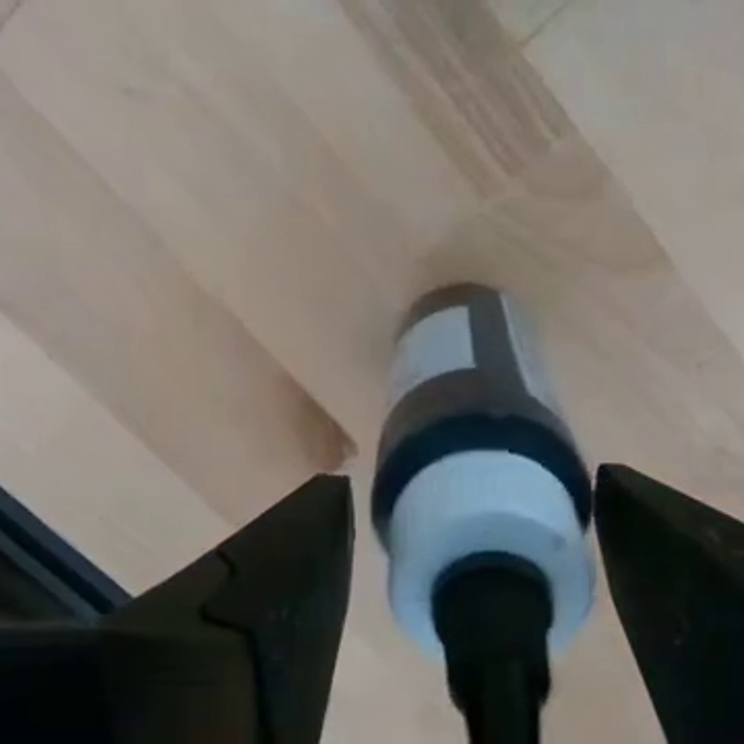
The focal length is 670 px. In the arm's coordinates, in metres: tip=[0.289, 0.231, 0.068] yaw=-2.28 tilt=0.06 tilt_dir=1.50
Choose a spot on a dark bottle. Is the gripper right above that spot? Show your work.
Dark bottle: pixel (459, 383)
Going straight down, the gripper lands at: (476, 489)
Error right in the image ≈ -0.004 m
Error up in the image ≈ 0.018 m
Image right, in the arm's axes = (cos(yaw), sin(yaw)) = (cos(-2.28), sin(-2.28)) = (-0.651, -0.759)
Image up, in the arm's axes = (-sin(yaw), cos(yaw)) = (0.759, -0.651)
Move = error right × image right + error up × image up = -0.004 × (-0.651, -0.759) + 0.018 × (0.759, -0.651) = (0.016, -0.009) m
Target = tip + move = (0.289, 0.231) + (0.016, -0.009) = (0.305, 0.222) m
Distance to move = √(0.016² + (-0.009)²) = 0.018 m
Lined up (within 0.02 m)? 0.018 < 0.02, so yes
